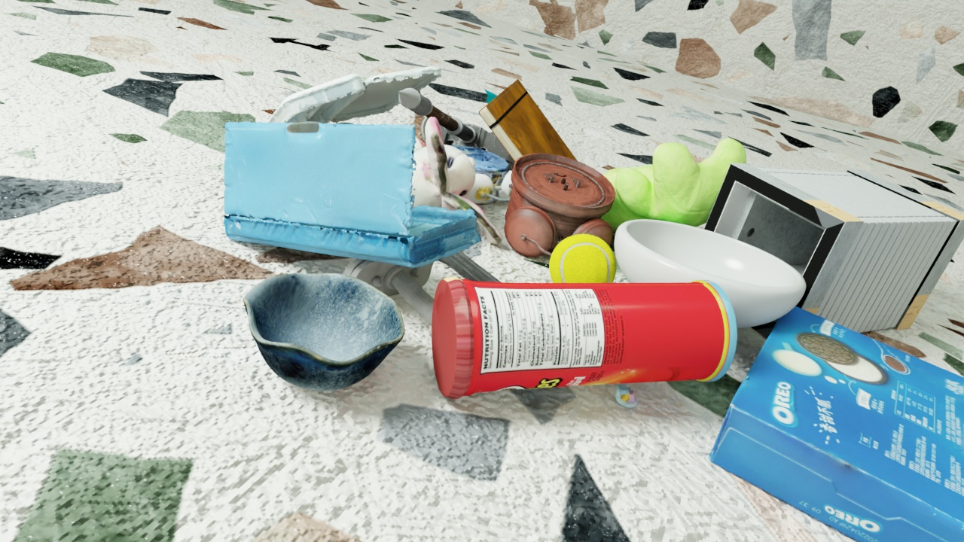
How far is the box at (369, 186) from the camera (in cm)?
58.7
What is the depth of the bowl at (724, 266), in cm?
65.9
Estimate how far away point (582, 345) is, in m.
0.476
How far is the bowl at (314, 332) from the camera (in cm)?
48.4
